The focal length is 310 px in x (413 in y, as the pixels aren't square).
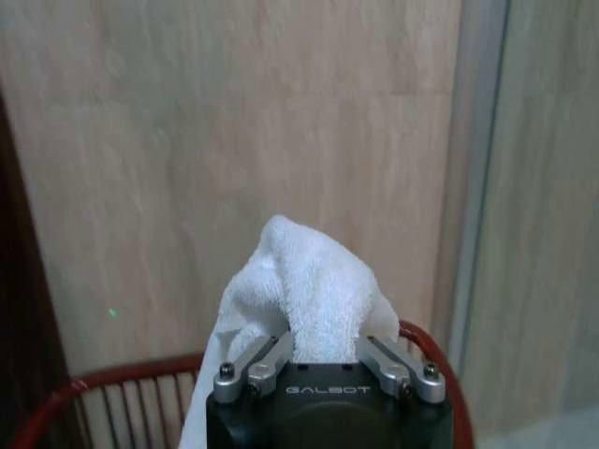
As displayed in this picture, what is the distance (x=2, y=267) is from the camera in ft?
0.996
